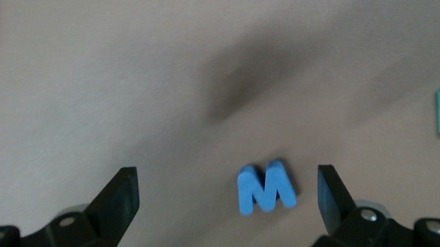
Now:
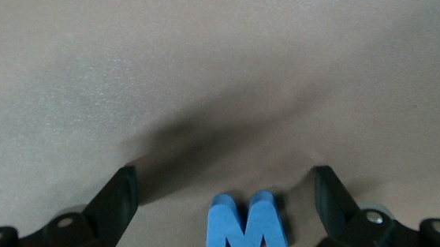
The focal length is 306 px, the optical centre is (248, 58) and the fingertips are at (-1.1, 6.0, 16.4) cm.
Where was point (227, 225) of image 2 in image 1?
[251, 185]
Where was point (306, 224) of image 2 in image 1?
[307, 180]
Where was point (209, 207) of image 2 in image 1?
[237, 174]
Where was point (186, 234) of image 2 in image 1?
[224, 195]
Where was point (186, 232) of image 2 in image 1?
[223, 194]
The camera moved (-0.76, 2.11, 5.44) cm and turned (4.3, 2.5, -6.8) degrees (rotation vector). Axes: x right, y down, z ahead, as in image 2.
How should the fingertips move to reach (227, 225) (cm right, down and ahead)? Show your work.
Same point in image 1: (251, 185)
Lens distortion: small, but there's too little parallax to triangulate reliably
Estimated depth: about 13.5 cm
Right of the camera = (x - centre x) * depth / focal length = (227 - 248) * 13.5 / 306 = -0.9 cm
Down from the camera = (y - centre y) * depth / focal length = (225 - 58) * 13.5 / 306 = 7.4 cm
From the fingertips = (right, down, depth) - fingertips = (-0.9, 7.4, 13.5) - (-1.1, 6.0, 16.4) = (0.2, 1.4, -2.9) cm
Between the fingers? maybe
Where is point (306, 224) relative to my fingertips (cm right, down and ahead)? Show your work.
Same point in image 1: (307, 180)
Lens distortion: small
Corrected for the turn = (307, 180) rotated by (-4.3, -2.5, 6.8) degrees = (278, 212)
Disparity in x = 278 - 306 = -28 px
Pixels from centre = 278 - 248 = 30 px
Depth = (focal length * move right - pixels from centre * move ahead) / disparity = (306 * (-0.76) - 30 * 5.44) / (-28) = (-232.56 - 163.2) / (-28) = -395.76 / (-28) = 14.1 cm
Right of the camera = (x - centre x) * depth / focal length = (306 - 248) * 14.1 / 306 = 2.7 cm
Down from the camera = (y - centre y) * depth / focal length = (224 - 58) * 14.1 / 306 = 7.6 cm
From the fingertips = (right, down, depth) - fingertips = (2.7, 7.6, 14.1) - (-1.1, 6.0, 16.4) = (3.8, 1.6, -2.3) cm
Between the fingers? maybe
